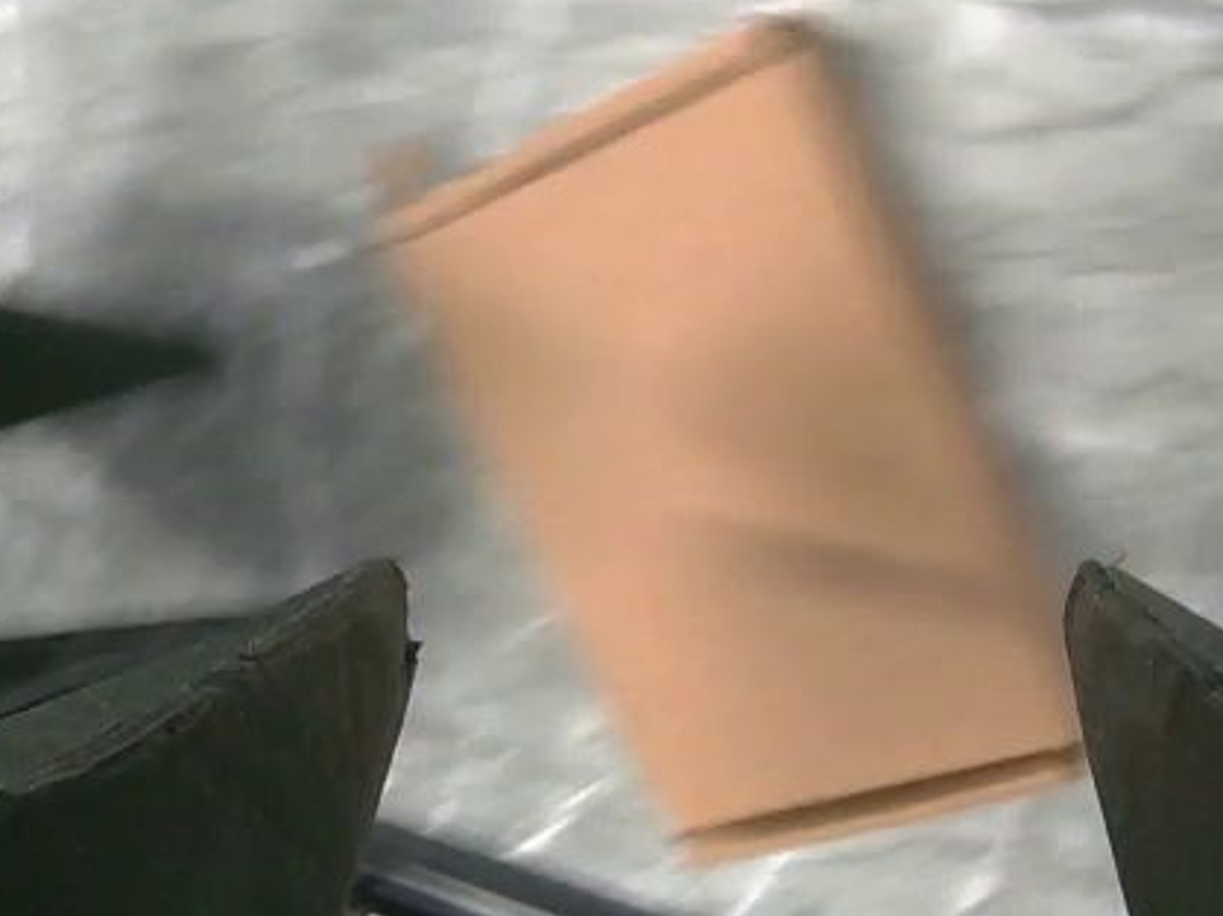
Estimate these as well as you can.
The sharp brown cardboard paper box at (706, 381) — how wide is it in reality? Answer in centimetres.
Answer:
It measures about 8.1cm.
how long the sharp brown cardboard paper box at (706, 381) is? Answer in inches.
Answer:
5.3in.
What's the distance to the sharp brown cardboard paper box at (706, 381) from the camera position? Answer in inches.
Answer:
Roughly 7.6in.
